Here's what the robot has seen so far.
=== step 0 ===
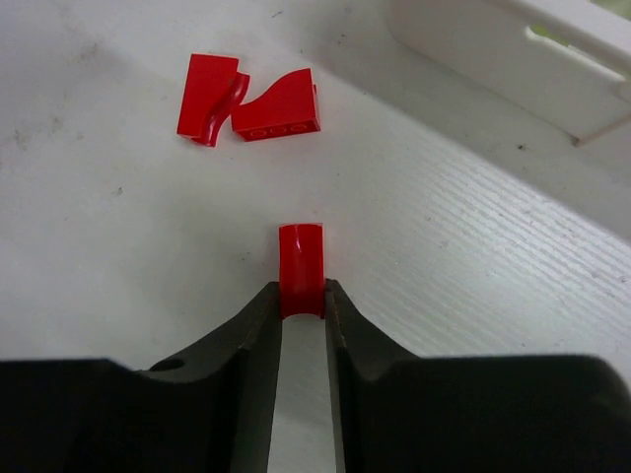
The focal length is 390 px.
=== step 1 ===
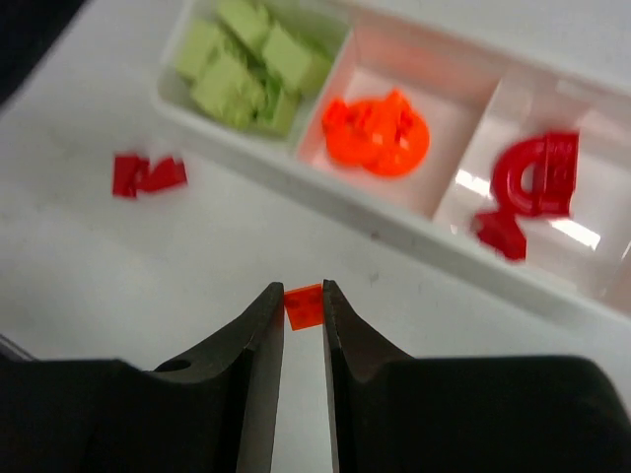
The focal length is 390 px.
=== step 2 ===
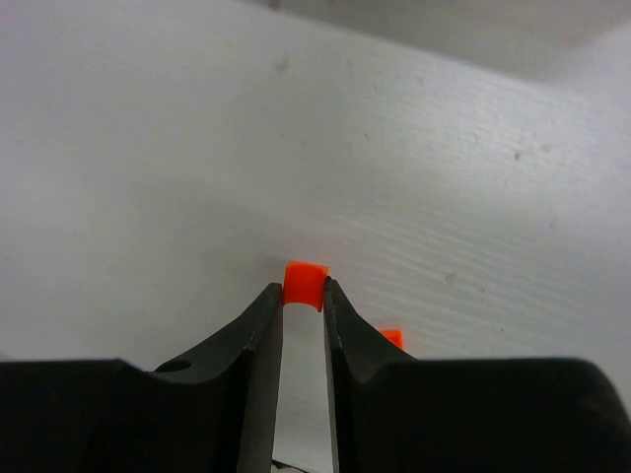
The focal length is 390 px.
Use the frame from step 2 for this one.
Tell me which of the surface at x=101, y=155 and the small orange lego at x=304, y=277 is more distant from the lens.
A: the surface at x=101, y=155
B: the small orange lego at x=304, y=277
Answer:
A
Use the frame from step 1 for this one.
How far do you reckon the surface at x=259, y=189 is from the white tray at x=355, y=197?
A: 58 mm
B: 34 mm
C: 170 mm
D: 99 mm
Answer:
D
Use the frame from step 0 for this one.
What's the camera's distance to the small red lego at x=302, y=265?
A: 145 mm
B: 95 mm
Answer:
A
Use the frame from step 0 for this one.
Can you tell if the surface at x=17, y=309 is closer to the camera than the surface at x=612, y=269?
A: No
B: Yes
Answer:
A
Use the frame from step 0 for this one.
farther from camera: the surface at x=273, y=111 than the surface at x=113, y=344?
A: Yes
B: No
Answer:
B
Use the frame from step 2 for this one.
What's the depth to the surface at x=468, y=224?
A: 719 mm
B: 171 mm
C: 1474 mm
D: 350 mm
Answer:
B
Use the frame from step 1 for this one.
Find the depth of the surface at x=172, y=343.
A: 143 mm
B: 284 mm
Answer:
B
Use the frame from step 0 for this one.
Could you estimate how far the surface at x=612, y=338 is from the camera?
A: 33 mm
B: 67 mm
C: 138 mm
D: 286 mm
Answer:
C
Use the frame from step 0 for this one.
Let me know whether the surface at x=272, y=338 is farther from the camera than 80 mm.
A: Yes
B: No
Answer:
A
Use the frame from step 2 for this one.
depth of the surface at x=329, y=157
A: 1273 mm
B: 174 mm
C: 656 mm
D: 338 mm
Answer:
B
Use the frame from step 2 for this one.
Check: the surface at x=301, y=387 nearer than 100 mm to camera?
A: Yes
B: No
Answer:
B
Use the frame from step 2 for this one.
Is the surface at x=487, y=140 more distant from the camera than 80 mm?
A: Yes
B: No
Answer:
A
